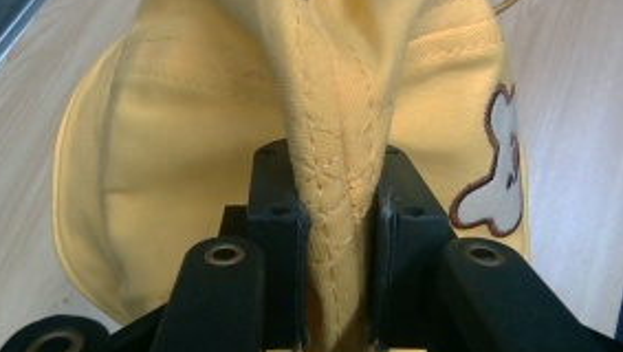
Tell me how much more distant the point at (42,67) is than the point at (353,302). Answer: Around 0.380 m
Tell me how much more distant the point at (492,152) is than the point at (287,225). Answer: Around 0.065 m
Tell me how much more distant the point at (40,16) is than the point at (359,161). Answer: Around 0.402 m
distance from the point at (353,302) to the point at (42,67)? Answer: Around 0.493 m
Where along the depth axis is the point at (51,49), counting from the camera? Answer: Around 0.477 m
